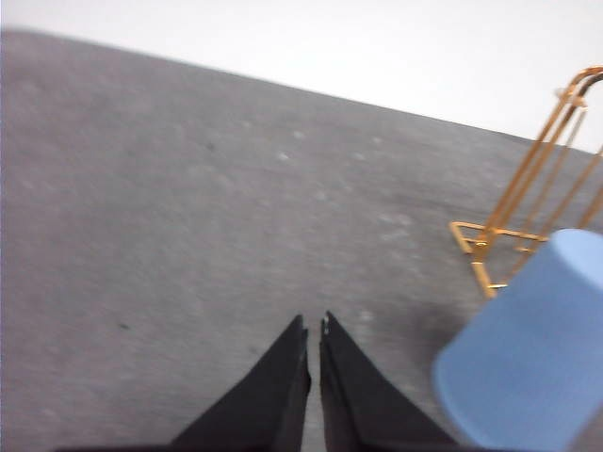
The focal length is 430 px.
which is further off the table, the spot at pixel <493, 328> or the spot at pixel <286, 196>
spot at pixel <493, 328>
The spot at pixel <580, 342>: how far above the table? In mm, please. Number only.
84
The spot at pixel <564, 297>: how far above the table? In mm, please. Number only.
97
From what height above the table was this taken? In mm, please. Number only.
202
